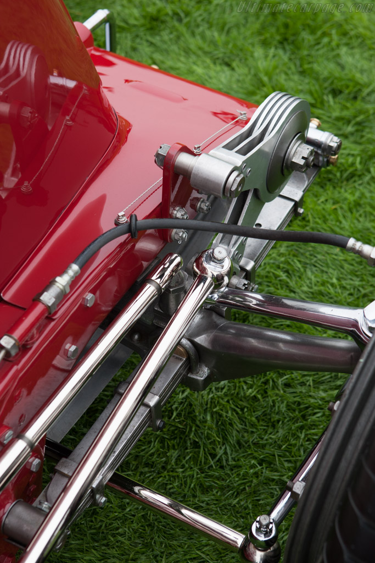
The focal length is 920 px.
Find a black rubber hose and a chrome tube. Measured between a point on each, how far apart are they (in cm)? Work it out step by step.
Black rubber hose: at (213, 229), depth: about 114.8 cm
Chrome tube: at (179, 513), depth: about 114.2 cm
Difference across the image: about 35.5 cm
Depth difference = 114.8 - 114.2 = 0.6 cm
Straight-line distance = sqrt(difference across the image^2 + depth difference^2) = sqrt(35.5^2 + 0.6^2) = 35.5 cm
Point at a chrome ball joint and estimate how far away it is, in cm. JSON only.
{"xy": [214, 265], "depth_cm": 115.5}
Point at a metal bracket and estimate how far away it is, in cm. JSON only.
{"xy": [151, 405], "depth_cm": 114.9}
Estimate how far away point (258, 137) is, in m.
1.23
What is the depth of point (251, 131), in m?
1.24
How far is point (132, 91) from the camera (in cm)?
133.7
